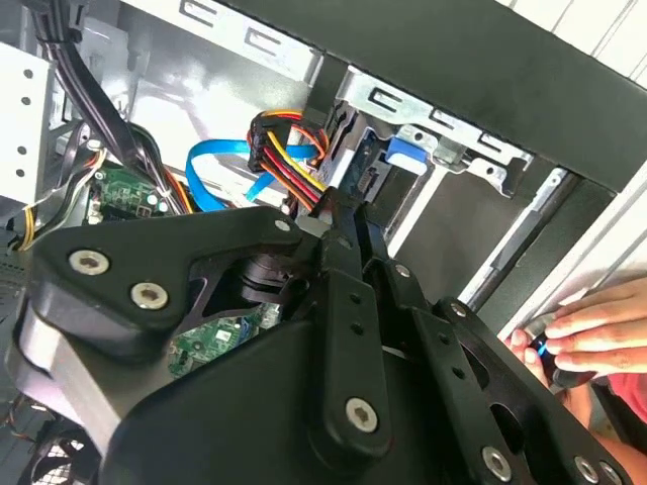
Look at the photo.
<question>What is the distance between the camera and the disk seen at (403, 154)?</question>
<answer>about 161 mm</answer>
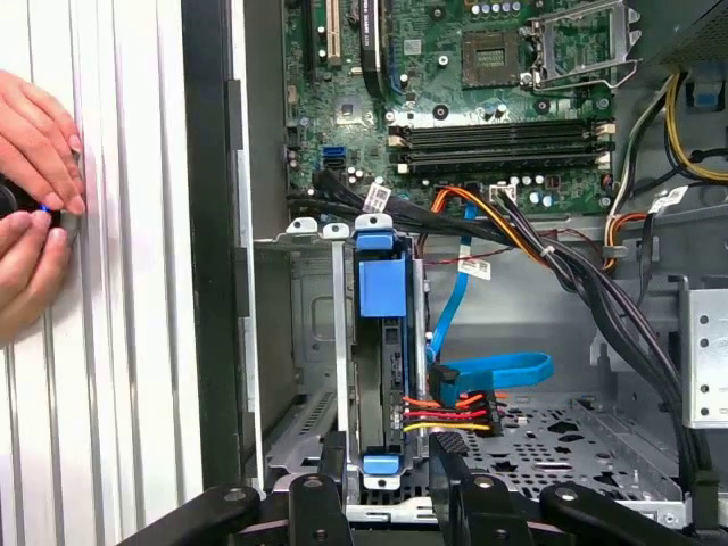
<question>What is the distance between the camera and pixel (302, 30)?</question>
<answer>about 351 mm</answer>
